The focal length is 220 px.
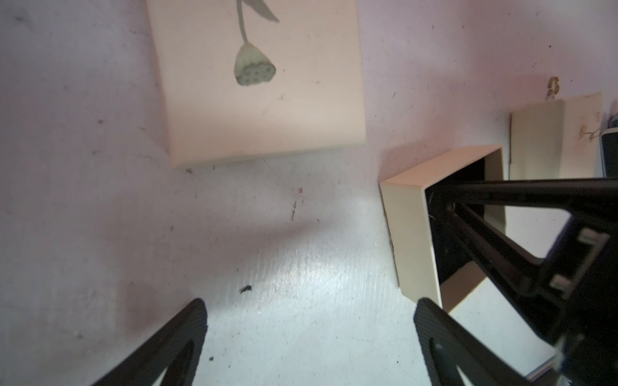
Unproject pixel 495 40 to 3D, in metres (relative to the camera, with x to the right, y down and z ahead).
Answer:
(0.159, -0.121, 0.185)

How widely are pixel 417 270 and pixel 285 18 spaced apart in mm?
152

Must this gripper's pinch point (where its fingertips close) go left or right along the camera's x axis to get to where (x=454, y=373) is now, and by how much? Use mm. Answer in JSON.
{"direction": "right", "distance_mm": 53}

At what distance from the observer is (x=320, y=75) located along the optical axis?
0.096 m

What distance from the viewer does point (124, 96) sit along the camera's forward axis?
84mm

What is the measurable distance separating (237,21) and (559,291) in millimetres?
173

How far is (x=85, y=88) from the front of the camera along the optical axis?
7.9 centimetres

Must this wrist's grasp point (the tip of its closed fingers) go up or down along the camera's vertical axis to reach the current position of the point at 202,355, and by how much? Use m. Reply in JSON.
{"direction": "down", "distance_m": 0.027}

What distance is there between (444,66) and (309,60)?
12.5cm

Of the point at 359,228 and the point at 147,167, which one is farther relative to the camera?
the point at 359,228

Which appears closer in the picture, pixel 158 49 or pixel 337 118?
pixel 158 49

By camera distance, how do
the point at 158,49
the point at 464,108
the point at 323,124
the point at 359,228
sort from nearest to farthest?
the point at 158,49
the point at 323,124
the point at 359,228
the point at 464,108

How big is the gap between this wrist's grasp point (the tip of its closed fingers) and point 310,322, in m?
0.046

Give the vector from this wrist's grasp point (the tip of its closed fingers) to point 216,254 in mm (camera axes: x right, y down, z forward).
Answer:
(-45, -21, 10)

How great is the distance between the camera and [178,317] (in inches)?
3.18

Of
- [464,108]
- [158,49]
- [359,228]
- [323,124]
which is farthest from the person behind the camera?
[464,108]

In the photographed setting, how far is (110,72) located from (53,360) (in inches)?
4.18

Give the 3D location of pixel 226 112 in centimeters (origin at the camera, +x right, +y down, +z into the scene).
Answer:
(-3.1, -2.7, 8.2)

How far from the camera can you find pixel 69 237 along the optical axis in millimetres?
82

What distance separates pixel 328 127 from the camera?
0.101 metres

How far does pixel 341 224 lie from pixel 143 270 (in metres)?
0.102

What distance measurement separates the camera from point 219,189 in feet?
0.338

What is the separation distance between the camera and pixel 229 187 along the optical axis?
0.105 meters

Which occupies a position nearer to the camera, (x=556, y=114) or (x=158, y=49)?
(x=158, y=49)

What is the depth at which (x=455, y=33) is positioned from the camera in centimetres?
16.2

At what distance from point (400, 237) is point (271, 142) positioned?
10.7cm

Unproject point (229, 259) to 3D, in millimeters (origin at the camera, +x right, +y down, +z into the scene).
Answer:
(-40, 33, 108)
